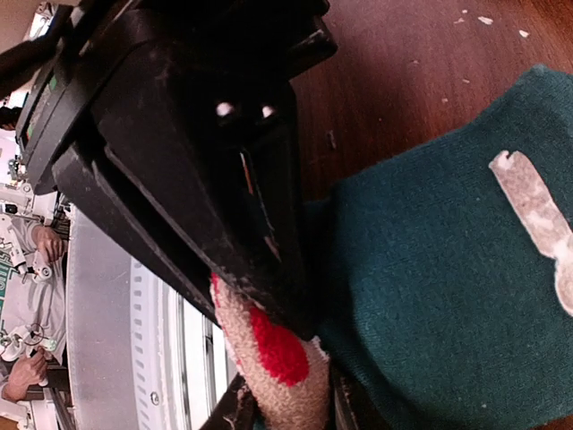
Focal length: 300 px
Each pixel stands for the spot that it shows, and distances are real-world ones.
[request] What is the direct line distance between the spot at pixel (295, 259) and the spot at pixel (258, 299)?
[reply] about 0.019m
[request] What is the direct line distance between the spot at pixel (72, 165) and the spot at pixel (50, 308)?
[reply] about 0.928m
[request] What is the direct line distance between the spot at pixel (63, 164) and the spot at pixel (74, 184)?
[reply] about 0.006m
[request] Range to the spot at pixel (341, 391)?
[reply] about 0.072m
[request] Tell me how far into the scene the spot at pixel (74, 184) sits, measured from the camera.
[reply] about 0.063m
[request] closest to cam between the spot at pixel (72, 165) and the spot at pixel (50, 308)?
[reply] the spot at pixel (72, 165)
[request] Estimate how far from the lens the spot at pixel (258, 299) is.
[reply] about 0.070m
